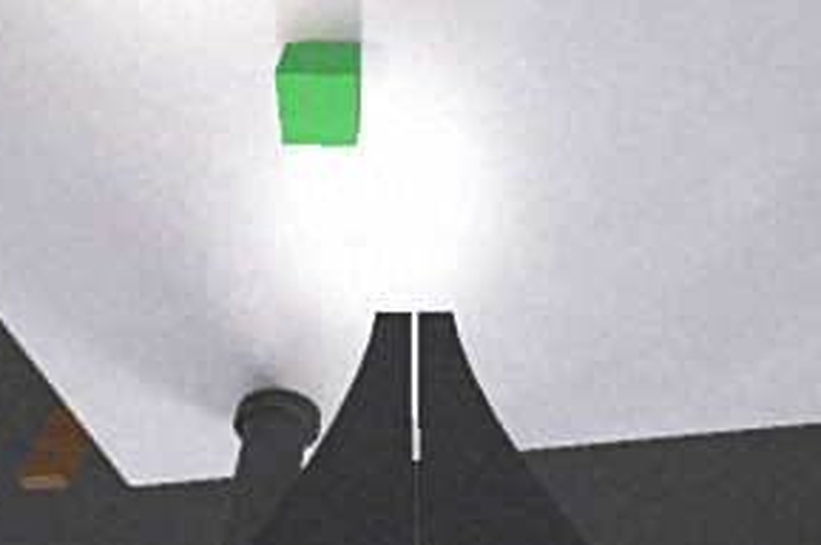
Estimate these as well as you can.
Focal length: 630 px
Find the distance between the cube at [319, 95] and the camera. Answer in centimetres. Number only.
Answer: 39.0
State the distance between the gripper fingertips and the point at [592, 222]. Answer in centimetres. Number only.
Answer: 42.8
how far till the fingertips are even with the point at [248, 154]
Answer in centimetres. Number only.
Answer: 33.5
